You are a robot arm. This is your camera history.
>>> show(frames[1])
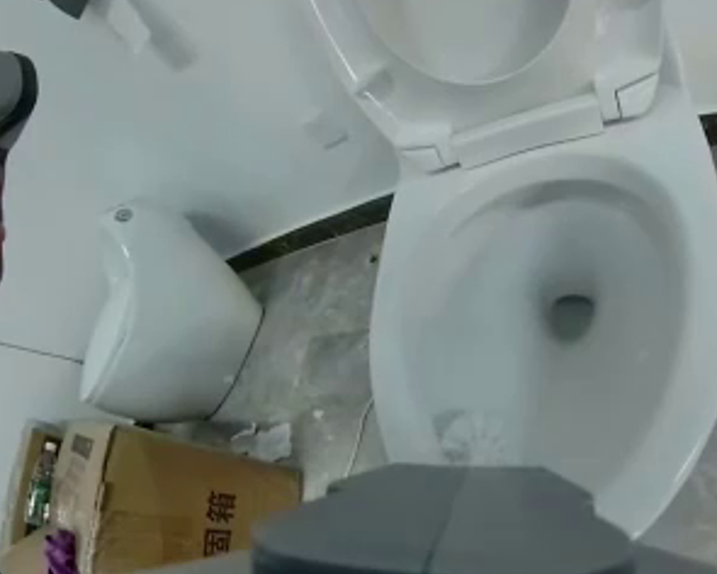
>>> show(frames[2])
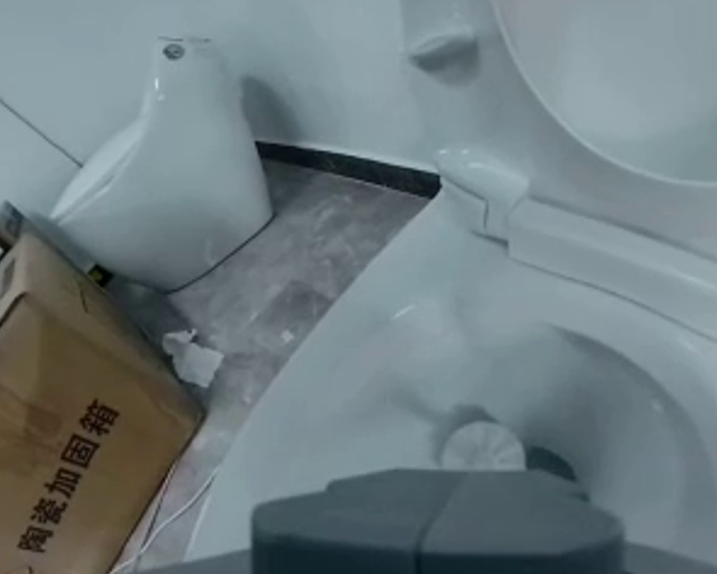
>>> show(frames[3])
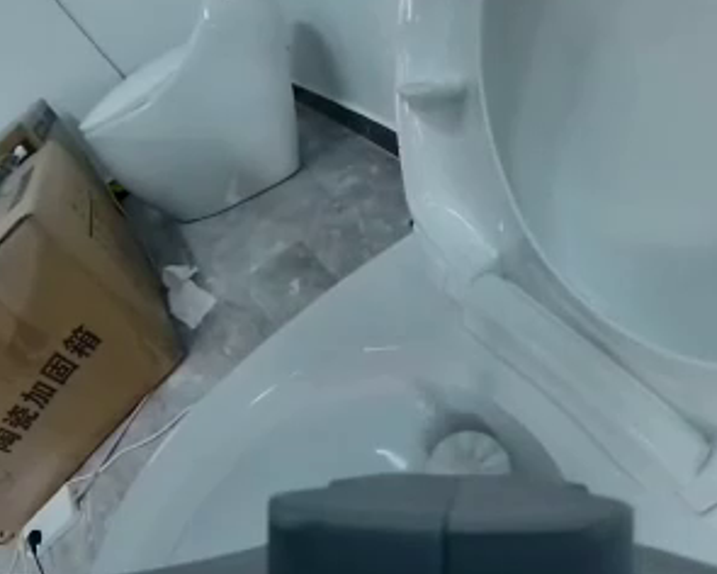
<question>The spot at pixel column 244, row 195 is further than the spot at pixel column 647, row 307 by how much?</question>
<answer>From the viewpoint, the spot at pixel column 244, row 195 is farther than the spot at pixel column 647, row 307 by approximately 108.4 cm.</answer>
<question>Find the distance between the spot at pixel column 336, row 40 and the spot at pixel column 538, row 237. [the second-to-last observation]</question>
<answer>As the crow flies, the spot at pixel column 336, row 40 to the spot at pixel column 538, row 237 is 87.0 cm.</answer>
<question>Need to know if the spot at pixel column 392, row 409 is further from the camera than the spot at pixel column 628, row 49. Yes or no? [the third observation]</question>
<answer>yes</answer>
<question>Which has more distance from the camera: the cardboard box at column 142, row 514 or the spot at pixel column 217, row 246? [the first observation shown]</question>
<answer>Between the spot at pixel column 217, row 246 and the cardboard box at column 142, row 514, the greater distance from the camera belongs to the spot at pixel column 217, row 246.</answer>
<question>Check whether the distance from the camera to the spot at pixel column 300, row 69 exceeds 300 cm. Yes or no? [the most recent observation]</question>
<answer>no</answer>
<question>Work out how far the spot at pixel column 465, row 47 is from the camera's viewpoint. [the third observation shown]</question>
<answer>From where the picture was taken, the spot at pixel column 465, row 47 is about 17.1 cm away.</answer>
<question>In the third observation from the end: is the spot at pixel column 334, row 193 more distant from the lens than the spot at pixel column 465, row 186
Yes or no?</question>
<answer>yes</answer>
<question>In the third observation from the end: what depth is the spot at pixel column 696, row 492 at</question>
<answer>In camera coordinates, the spot at pixel column 696, row 492 has a depth of 33.8 cm.</answer>
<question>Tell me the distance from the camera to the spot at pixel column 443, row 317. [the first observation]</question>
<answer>The camera is separated from the spot at pixel column 443, row 317 by 41.6 cm.</answer>
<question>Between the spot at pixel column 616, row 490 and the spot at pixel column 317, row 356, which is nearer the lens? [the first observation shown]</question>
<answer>From the camera's viewpoint, the closer of the spot at pixel column 317, row 356 and the spot at pixel column 616, row 490 is the spot at pixel column 616, row 490.</answer>
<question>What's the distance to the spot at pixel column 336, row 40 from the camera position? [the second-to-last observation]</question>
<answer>Measured from the camera, the spot at pixel column 336, row 40 is 85.9 cm away.</answer>
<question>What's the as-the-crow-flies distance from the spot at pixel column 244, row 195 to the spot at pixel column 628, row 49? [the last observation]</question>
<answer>The estimated distance from the spot at pixel column 628, row 49 to the spot at pixel column 244, row 195 is 121.0 cm.</answer>
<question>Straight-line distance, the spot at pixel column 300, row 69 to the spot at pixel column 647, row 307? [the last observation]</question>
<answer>The distance from the spot at pixel column 300, row 69 to the spot at pixel column 647, row 307 is 160.9 cm.</answer>
